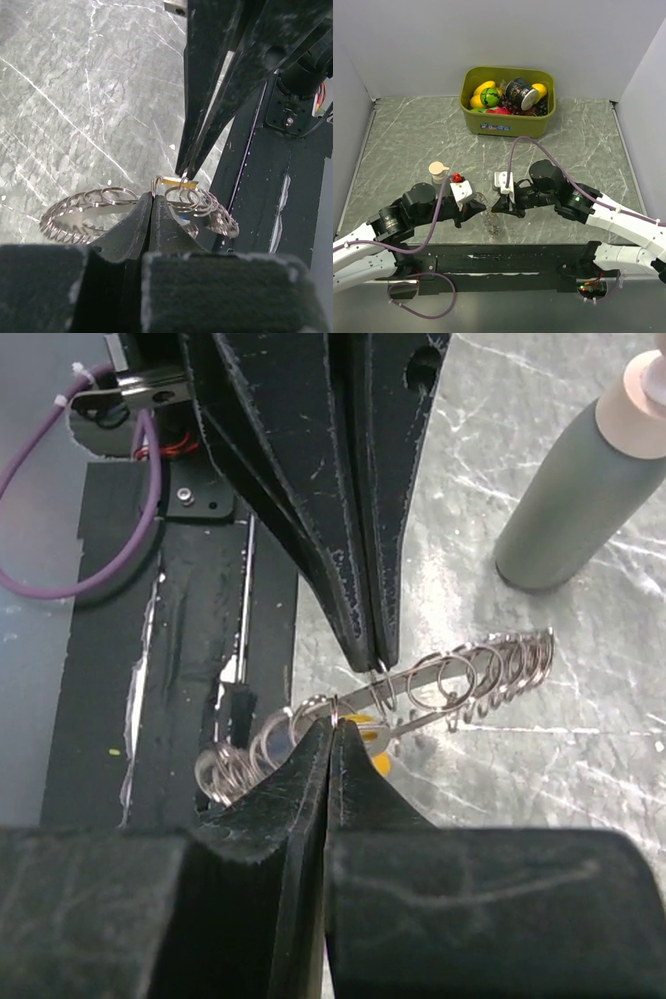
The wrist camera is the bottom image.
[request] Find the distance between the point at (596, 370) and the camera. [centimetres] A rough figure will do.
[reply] That's 45 centimetres.
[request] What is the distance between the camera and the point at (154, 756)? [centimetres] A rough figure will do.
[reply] Maybe 36 centimetres.
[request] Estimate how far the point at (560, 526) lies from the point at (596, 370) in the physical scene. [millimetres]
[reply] Approximately 240 millimetres.
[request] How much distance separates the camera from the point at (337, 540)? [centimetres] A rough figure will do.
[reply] The depth is 12 centimetres.
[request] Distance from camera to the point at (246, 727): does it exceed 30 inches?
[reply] Nope
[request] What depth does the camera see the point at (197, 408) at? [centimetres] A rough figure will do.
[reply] I'd say 14 centimetres.
